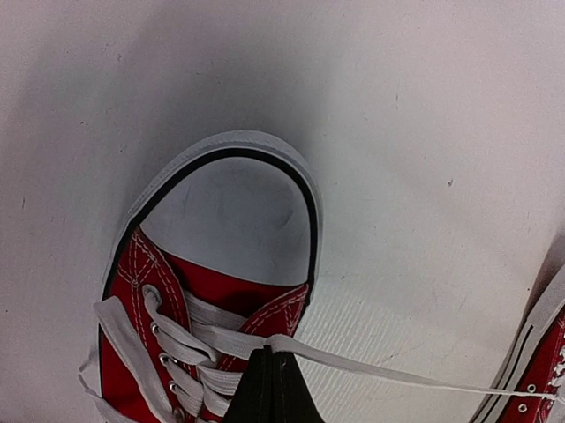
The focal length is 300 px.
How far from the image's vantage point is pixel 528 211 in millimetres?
184

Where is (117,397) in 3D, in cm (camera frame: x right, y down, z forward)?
(-7.2, 8.7, 10.5)

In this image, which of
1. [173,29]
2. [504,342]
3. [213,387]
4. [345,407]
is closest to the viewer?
[213,387]

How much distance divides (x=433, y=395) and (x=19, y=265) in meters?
0.301

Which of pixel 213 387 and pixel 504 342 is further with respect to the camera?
pixel 504 342

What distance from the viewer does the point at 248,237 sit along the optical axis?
10.0 centimetres

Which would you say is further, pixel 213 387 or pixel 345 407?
pixel 345 407

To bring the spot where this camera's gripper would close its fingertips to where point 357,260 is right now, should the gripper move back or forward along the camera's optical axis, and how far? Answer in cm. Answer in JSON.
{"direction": "forward", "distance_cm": 6.4}

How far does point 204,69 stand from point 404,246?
0.474 ft

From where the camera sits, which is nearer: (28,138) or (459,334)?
(28,138)

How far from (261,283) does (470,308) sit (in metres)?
0.174

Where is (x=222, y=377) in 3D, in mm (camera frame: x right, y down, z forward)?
(-19, 63, 98)

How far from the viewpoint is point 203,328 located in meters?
0.102

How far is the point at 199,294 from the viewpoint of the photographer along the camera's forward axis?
0.102 metres

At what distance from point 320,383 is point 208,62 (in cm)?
19.3

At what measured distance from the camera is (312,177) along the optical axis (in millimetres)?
147

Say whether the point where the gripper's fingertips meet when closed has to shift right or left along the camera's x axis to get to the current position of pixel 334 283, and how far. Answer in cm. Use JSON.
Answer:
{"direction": "right", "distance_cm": 3.2}

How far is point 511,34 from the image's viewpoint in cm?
16.8

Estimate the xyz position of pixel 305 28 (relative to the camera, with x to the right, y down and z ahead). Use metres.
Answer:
(0.016, -0.094, 0.140)

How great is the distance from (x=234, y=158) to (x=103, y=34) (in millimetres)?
107

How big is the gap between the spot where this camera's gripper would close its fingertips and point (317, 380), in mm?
91

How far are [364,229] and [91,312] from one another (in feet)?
0.505

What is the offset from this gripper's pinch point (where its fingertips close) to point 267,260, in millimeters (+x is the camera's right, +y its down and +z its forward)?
(-3, -33, 8)

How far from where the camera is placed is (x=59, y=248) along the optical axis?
5.01 inches

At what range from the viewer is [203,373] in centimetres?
10.0

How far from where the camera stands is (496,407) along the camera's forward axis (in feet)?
0.612

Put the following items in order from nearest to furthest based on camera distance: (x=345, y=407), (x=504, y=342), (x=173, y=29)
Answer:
(x=173, y=29) < (x=345, y=407) < (x=504, y=342)
